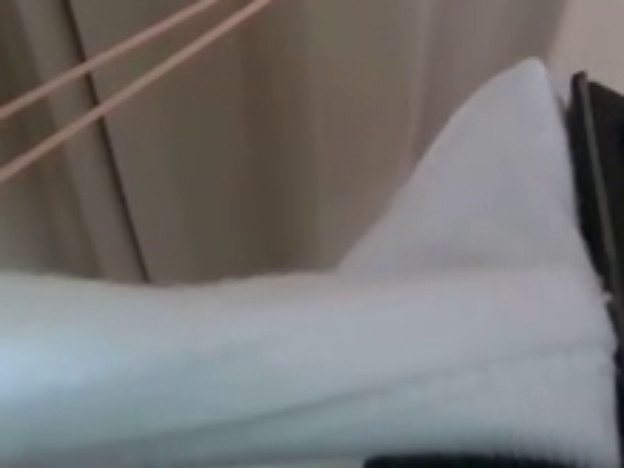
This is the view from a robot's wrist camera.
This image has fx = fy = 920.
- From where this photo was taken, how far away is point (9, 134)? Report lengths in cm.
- Roughly 105.0 centimeters from the viewpoint.
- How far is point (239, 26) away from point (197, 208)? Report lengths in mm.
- That's roughly 278 millimeters.
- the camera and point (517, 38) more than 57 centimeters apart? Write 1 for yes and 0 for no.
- 1
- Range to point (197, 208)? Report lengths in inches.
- Estimated at 42.1 inches.
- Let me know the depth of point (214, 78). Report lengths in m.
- Point (214, 78) sits about 0.902 meters away.
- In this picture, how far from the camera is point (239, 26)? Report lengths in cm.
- The depth is 84.8 centimeters.
